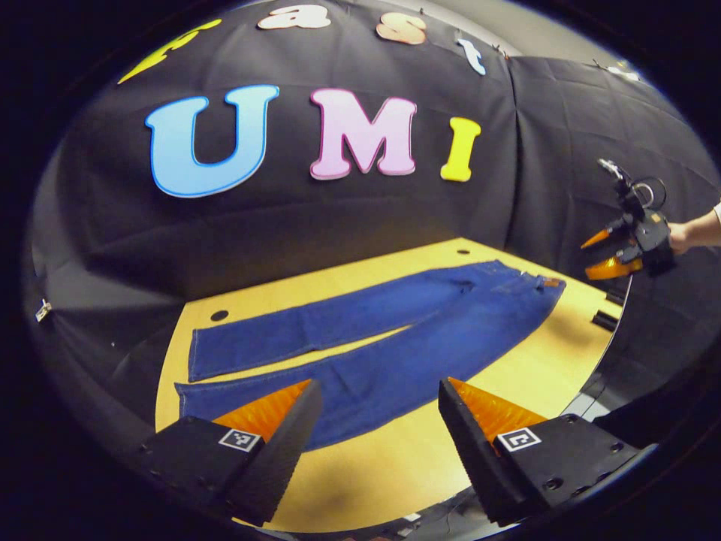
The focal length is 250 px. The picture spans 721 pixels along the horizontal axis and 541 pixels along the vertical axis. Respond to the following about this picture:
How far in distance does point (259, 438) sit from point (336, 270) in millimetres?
688

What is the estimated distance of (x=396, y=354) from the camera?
395 mm

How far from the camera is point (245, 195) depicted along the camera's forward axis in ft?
1.70

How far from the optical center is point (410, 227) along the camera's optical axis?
81.8 centimetres

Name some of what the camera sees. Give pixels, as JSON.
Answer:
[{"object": "cuffs", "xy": [197, 365]}, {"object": "jeans", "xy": [392, 369]}]

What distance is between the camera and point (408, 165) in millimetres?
681

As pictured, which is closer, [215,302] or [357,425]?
[357,425]

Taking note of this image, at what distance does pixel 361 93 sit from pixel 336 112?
106 mm

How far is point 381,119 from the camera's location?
0.56 meters

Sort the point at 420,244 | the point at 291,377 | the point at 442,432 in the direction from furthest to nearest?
the point at 420,244 > the point at 291,377 > the point at 442,432

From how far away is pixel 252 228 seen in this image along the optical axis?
57.7cm

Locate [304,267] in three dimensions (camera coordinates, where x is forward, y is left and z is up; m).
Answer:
(0.705, 0.168, 0.009)

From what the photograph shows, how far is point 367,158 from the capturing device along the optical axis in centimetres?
61.1

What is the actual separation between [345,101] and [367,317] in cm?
63.4

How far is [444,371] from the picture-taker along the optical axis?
1.125ft

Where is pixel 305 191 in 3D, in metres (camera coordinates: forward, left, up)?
(0.590, 0.148, 0.235)

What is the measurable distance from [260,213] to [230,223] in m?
0.08

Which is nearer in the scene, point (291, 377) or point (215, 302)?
point (291, 377)
